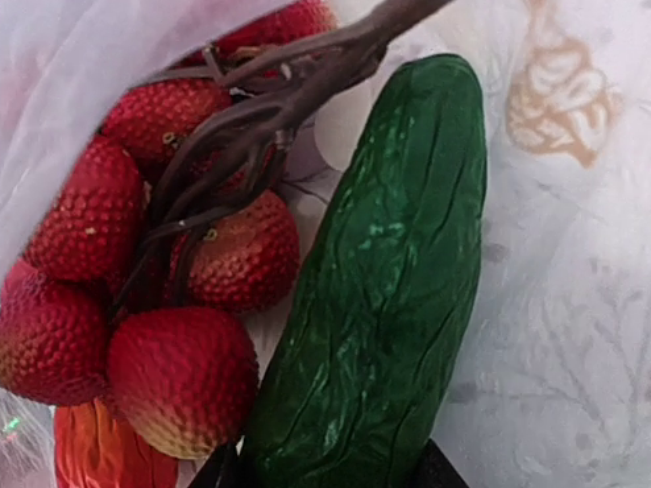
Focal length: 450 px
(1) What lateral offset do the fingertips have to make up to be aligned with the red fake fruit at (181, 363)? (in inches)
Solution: Left: 1.2 inches
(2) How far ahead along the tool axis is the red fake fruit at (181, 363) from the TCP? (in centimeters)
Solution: About 0.9 centimeters
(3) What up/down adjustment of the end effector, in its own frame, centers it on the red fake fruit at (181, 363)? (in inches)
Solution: Up: 0.9 inches
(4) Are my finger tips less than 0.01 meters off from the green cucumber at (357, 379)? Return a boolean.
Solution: False
